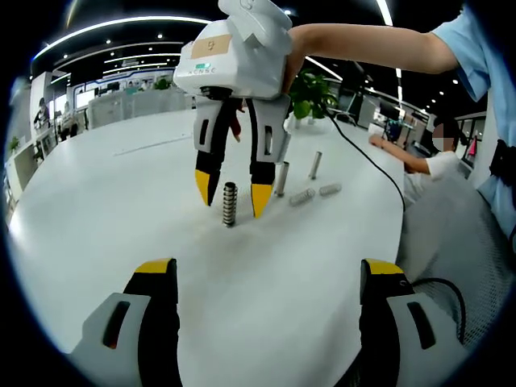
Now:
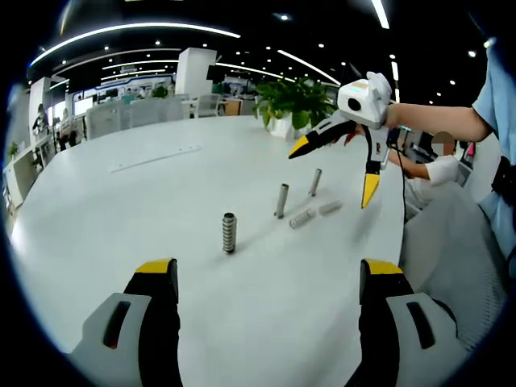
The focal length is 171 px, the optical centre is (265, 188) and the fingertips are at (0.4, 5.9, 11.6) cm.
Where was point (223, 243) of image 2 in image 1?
[223, 215]
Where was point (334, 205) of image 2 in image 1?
[334, 186]
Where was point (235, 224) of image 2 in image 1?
[236, 194]
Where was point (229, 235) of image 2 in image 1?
[230, 205]
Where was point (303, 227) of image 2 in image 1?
[304, 206]
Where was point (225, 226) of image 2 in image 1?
[226, 195]
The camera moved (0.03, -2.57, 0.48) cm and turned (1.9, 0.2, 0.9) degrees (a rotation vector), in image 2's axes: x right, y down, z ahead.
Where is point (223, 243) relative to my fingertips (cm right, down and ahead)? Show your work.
Match in image 1: (223, 215)
Lens distortion: too large to triangulate
Estimated depth ≈ 19.3 cm
Right of the camera ≈ -5.0 cm
Down from the camera ≈ 6.5 cm
From the fingertips = (right, down, depth) - fingertips = (-5.0, 6.5, 19.3) - (0.4, 5.9, 11.6) = (-5.4, 0.6, 7.7) cm
If I closed now, would that point be between the fingertips? no
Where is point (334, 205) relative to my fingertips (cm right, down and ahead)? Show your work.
Match in image 1: (334, 186)
Lens distortion: too large to triangulate
Estimated depth ≈ 30.7 cm
Right of the camera ≈ 13.2 cm
Down from the camera ≈ 3.2 cm
From the fingertips = (right, down, depth) - fingertips = (13.2, 3.2, 30.7) - (0.4, 5.9, 11.6) = (12.8, -2.7, 19.1) cm
If I closed now, would that point be between the fingertips? no
